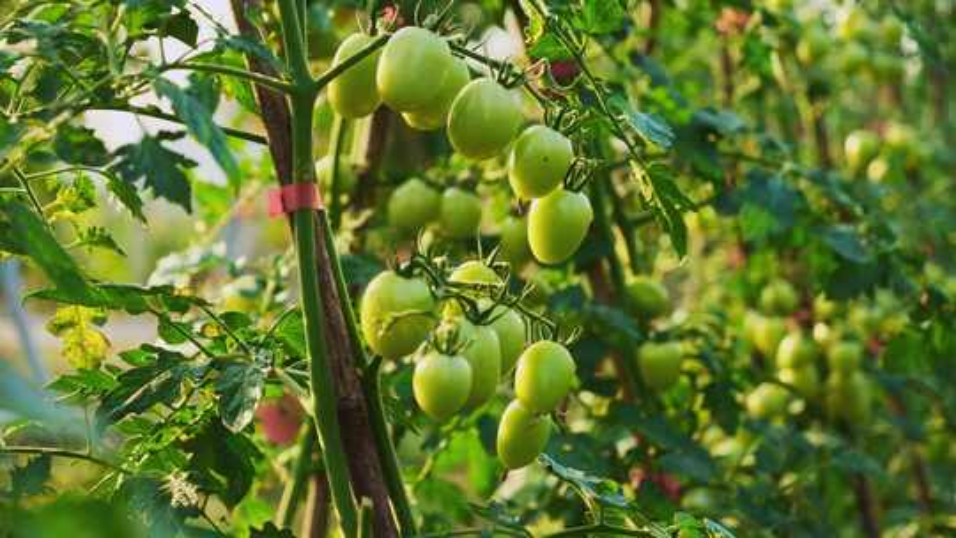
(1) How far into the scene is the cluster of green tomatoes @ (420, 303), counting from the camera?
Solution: 1.23 meters
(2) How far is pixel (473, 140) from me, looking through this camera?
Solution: 1.29 meters
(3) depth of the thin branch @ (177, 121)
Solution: 1.26 meters
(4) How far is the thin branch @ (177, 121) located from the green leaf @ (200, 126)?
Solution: 0.10 meters
